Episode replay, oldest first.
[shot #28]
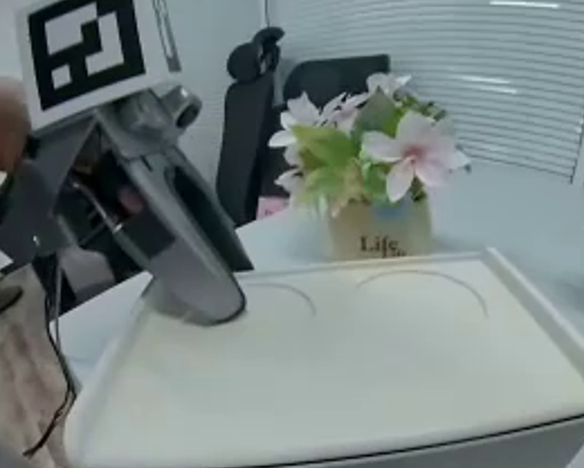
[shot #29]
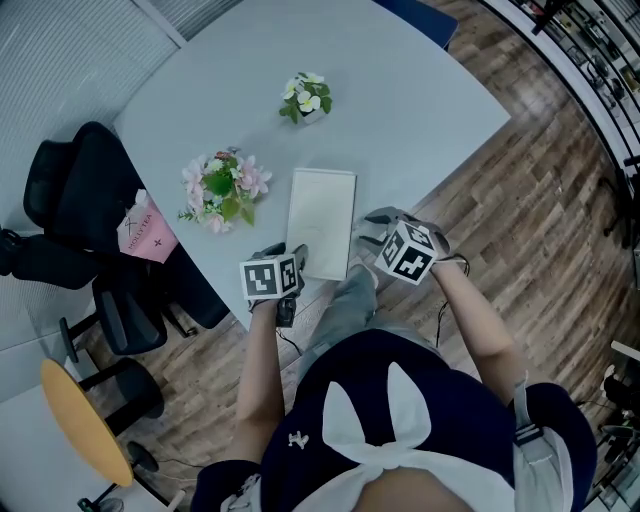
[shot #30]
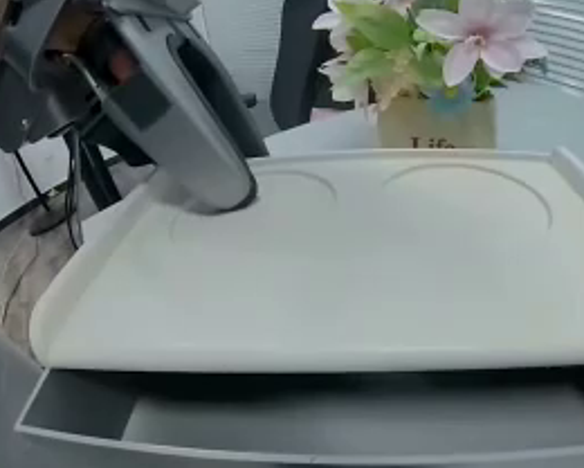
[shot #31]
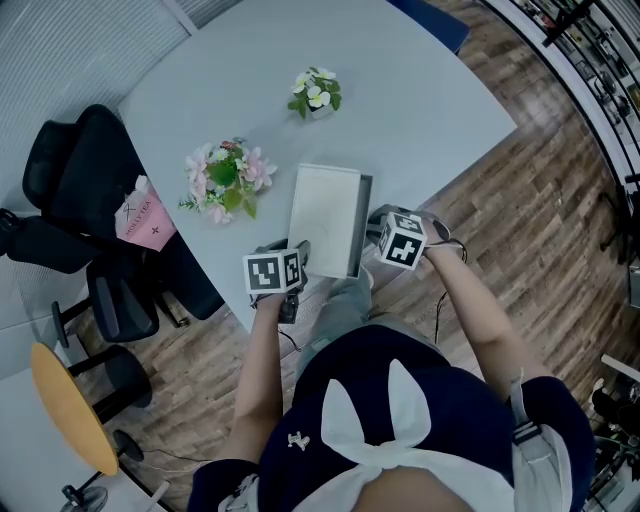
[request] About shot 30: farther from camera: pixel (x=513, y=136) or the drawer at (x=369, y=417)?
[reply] pixel (x=513, y=136)
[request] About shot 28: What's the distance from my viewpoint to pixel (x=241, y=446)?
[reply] about 11.5 centimeters
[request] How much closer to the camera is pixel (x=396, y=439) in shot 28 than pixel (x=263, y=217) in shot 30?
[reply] 5.5 centimeters
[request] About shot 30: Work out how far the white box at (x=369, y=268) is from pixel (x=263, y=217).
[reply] about 6.2 centimeters
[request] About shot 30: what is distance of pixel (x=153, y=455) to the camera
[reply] about 9.5 centimeters
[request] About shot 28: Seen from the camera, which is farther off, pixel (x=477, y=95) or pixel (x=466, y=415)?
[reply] pixel (x=477, y=95)
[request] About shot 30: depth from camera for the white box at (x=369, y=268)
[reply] about 11.8 centimeters
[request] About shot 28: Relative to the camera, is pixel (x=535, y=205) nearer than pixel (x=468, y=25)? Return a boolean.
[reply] true
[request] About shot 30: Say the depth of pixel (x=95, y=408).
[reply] about 13.2 centimeters
